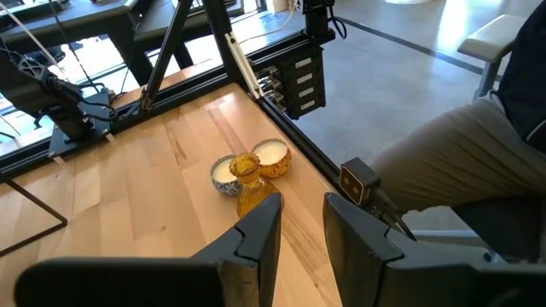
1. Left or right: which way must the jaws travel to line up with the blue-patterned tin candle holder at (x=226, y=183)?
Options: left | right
left
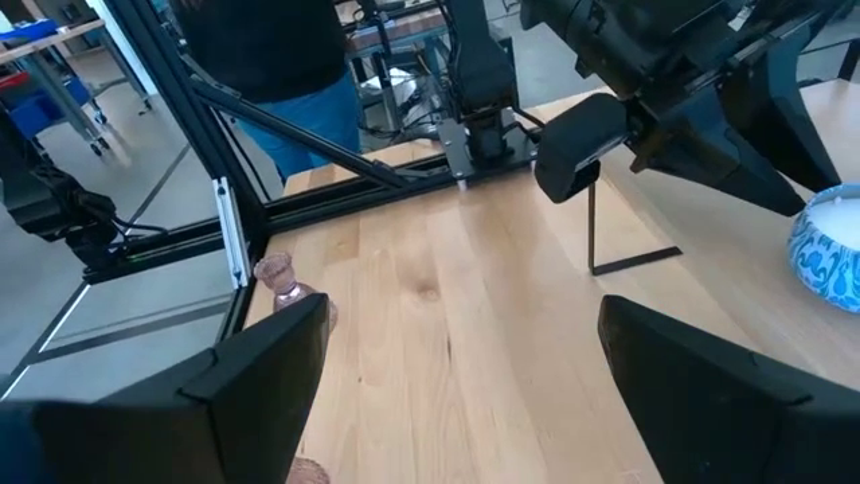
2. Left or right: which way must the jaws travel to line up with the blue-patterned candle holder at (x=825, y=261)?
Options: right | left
right
